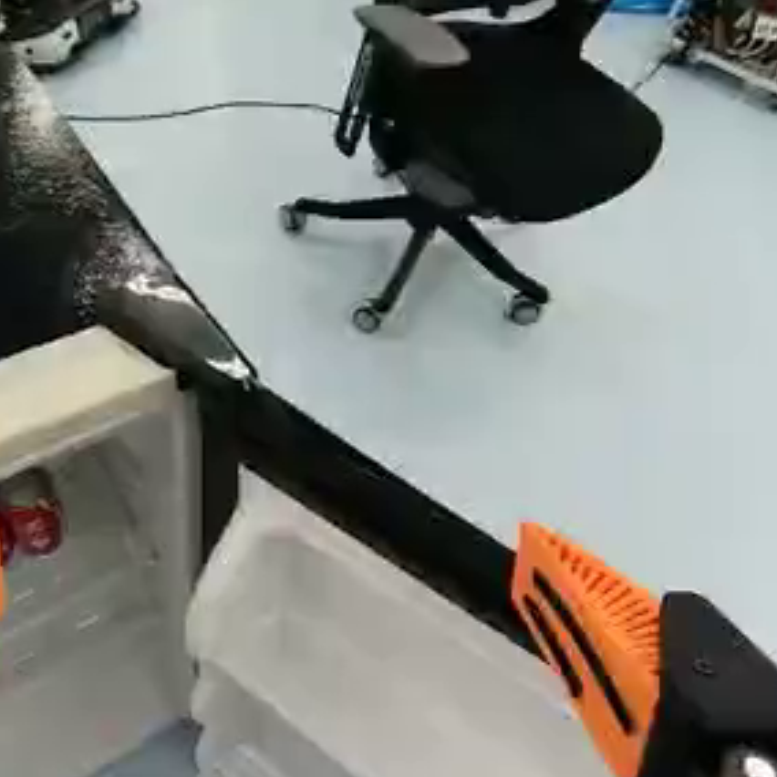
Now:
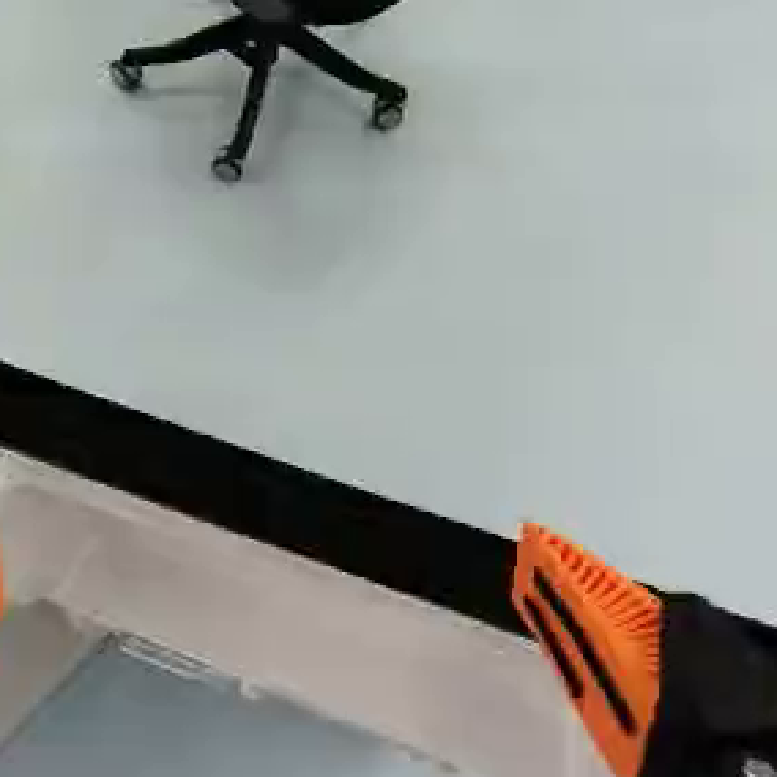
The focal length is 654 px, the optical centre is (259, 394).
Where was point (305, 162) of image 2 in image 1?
[439, 333]
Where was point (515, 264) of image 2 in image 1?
[632, 481]
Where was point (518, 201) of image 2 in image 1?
[642, 421]
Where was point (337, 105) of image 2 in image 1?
[480, 291]
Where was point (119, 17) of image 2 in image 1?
[295, 172]
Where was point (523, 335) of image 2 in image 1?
[633, 554]
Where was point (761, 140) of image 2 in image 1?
out of view
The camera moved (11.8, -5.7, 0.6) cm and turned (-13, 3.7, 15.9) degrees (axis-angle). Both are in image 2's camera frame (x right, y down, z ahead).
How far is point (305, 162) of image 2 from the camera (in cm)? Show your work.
Match in image 1: (439, 333)
Lens distortion: small
With the camera's turn undone = (439, 333) rotated by (13, -3.7, -15.9) degrees = (358, 137)
Disparity in x = 358 − 305 = 53 px
Pixels from centre = 358 − 259 = 99 px
Depth = (focal length × move right − pixels from centre × move ahead) / disparity = (654 × 11.8 − 99 × 0.6) / 53 = (7717.2 − 59.4) / 53 = 7657.8 / 53 = 144.5 cm
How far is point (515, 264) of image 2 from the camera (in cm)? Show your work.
Match in image 1: (632, 481)
Lens distortion: small
With the camera's turn undone = (632, 481) rotated by (13, -3.7, -15.9) degrees = (572, 236)
Disparity in x = 572 − 515 = 57 px
Pixels from centre = 572 − 259 = 313 px
Depth = (focal length × move right − pixels from centre × move ahead) / disparity = (654 × 11.8 − 313 × 0.6) / 57 = (7717.2 − 187.8) / 57 = 7529.4 / 57 = 132.1 cm
